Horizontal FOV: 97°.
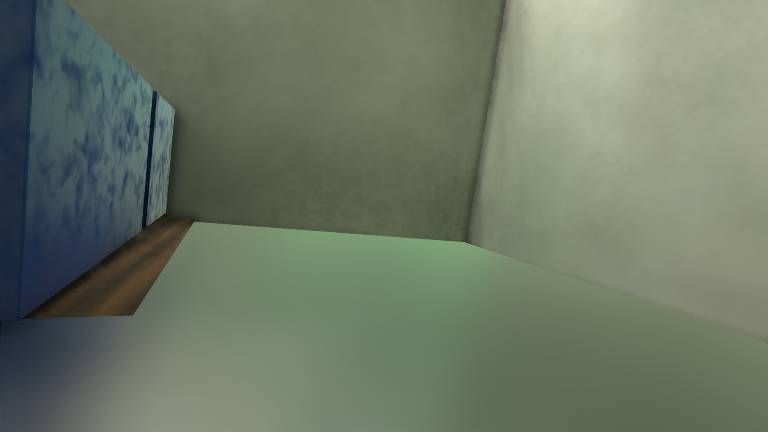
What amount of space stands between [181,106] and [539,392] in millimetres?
1082

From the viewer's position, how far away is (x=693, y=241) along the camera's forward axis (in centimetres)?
74.8

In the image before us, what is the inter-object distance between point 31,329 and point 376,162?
3.320ft

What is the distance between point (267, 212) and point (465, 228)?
0.801 meters

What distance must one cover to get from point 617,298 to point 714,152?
37.3 centimetres

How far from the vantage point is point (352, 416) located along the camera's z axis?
25.8 cm

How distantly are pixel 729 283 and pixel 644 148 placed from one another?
0.352 m

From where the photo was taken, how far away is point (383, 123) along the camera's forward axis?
1.223 metres

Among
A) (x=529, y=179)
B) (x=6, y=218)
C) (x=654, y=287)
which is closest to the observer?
(x=6, y=218)

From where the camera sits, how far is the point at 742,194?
2.242 ft

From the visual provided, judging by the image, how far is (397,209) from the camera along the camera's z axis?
1293 millimetres

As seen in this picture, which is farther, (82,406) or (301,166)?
(301,166)

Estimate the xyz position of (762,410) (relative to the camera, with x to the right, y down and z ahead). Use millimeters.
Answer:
(398, 205, 357)

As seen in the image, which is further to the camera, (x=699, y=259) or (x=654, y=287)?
(x=654, y=287)

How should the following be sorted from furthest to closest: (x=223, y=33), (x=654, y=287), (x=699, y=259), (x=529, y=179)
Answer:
(x=529, y=179) → (x=223, y=33) → (x=654, y=287) → (x=699, y=259)

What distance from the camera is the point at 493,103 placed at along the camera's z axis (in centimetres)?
137.3

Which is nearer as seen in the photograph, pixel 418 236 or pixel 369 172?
pixel 369 172

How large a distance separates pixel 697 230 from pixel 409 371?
788 millimetres

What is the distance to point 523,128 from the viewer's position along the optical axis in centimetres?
121.8

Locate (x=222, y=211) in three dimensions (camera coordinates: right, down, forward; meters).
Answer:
(-0.499, -0.014, 1.047)

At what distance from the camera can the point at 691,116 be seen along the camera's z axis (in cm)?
77.2

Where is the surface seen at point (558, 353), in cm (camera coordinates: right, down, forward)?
(22.0, 17.3, 42.7)

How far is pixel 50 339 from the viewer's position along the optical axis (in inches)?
11.87
